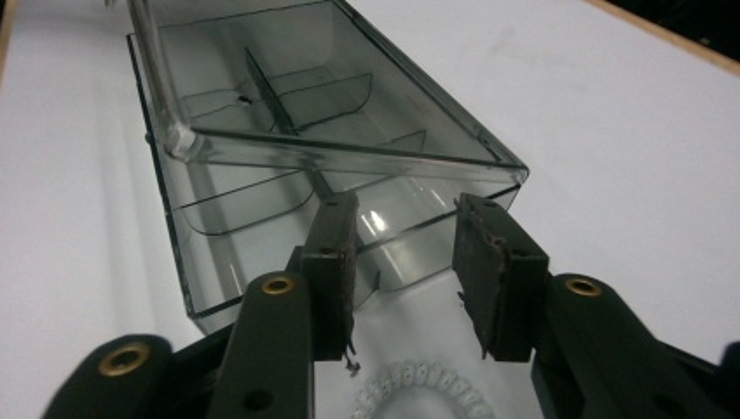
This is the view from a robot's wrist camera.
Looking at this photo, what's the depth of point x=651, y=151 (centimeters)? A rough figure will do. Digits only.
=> 23
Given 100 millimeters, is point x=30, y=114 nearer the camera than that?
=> No.
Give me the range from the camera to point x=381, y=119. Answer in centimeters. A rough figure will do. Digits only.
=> 23
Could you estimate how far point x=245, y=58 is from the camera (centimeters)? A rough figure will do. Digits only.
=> 24
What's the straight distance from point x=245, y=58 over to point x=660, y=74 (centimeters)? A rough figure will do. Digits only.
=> 31
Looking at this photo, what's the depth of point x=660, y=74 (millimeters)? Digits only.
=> 296
